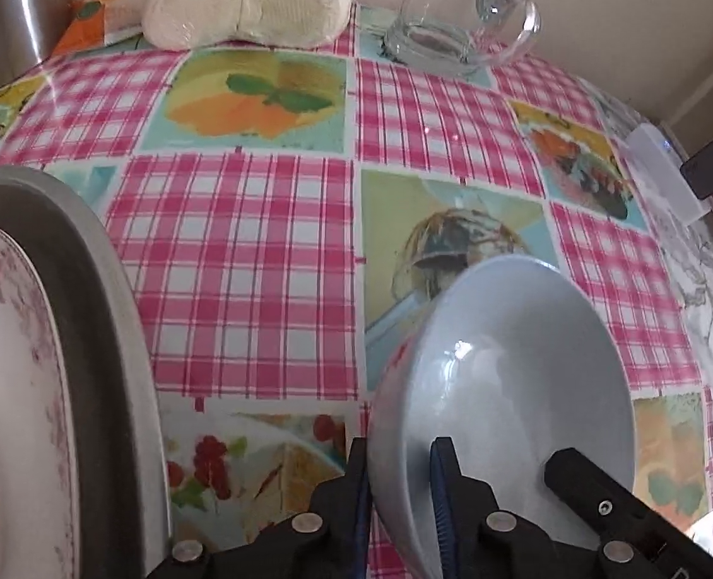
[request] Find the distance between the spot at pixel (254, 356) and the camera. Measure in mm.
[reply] 145 millimetres
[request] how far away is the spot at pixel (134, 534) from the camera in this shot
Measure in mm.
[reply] 66 millimetres
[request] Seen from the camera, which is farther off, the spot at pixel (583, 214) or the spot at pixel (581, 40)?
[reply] The spot at pixel (581, 40)
